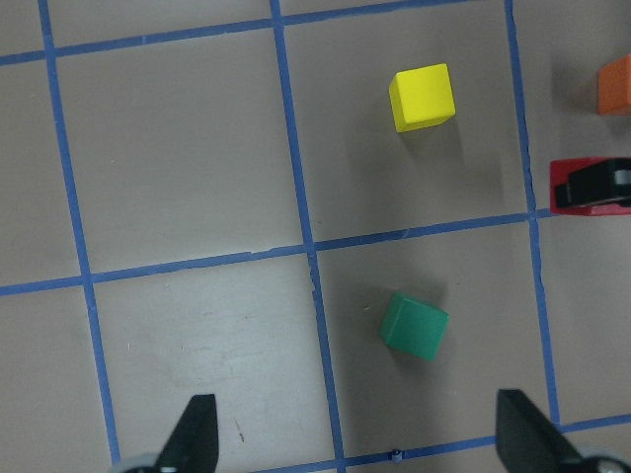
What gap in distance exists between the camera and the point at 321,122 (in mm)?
485

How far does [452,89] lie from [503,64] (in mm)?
60

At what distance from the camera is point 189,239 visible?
1.600ft

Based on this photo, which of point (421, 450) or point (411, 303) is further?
point (421, 450)

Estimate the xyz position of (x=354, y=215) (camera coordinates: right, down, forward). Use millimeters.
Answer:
(42, -22, 489)

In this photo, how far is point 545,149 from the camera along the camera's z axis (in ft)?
1.605

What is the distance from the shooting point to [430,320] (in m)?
0.441

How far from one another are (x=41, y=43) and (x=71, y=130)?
95 mm

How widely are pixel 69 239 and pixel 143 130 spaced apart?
5.49 inches

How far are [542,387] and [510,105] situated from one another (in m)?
0.309

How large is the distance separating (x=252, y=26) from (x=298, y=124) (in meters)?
0.113

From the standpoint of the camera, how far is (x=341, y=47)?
48.2 cm

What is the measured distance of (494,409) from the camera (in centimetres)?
49.9

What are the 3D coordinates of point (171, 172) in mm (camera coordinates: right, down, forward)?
(-152, -68, 485)

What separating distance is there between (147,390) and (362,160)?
0.338 m

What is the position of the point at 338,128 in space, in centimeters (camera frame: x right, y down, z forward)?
(2.4, -11.4, 48.5)

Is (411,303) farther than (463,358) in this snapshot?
No

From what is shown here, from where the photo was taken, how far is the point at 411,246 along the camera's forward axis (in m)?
0.491

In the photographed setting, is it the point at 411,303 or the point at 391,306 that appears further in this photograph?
the point at 391,306

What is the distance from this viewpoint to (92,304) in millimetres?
489

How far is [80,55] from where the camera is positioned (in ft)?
1.572
